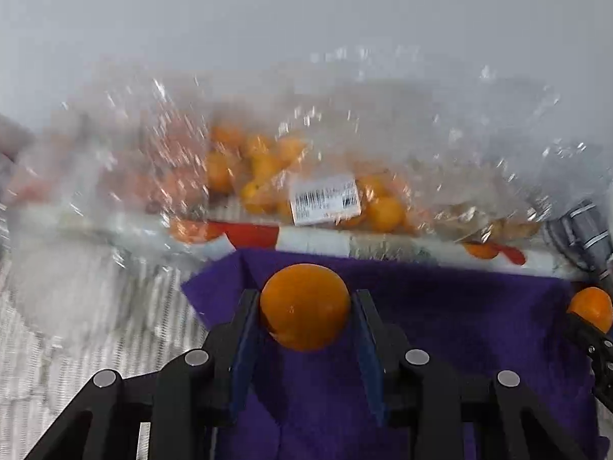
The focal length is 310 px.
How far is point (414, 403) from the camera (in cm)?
6.5
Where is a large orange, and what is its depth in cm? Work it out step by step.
Position in the image: (303, 300)
Edge pixels: (260, 307), (349, 307)
Apparent size = 349 - 260 = 89 px
True size ~ 3.1 cm
Depth = focal length * true size / apparent size = 310 * 3.1 / 89 = 10.8 cm
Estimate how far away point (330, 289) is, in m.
0.107
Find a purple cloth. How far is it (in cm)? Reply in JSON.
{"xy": [306, 454], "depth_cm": 15.6}
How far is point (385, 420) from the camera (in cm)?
6.5
